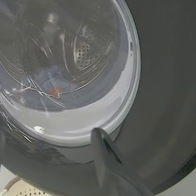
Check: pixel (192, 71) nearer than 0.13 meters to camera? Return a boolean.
False

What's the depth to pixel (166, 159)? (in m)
0.271 meters

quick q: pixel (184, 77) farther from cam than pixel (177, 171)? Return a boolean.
False

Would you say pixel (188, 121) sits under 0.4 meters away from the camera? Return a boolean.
True

